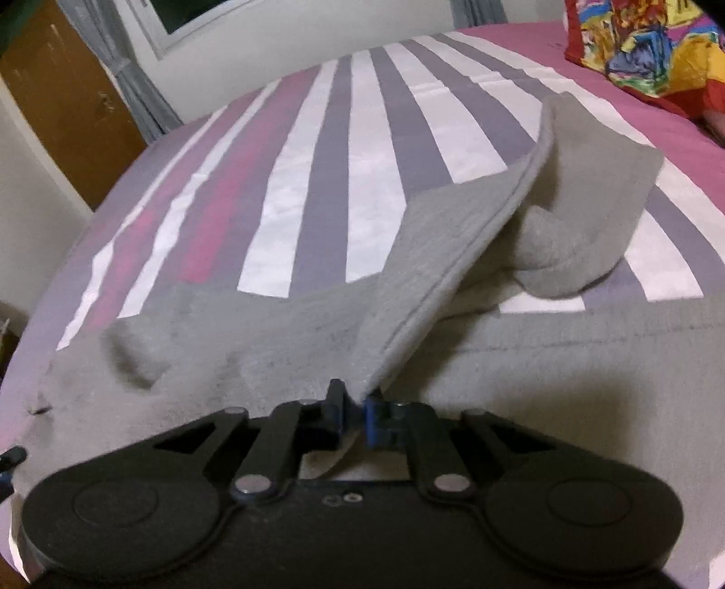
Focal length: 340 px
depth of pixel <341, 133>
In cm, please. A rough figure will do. 40cm
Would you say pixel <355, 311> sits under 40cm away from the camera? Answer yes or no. yes
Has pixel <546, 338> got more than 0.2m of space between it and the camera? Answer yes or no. no
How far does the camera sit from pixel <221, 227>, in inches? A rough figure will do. 13in
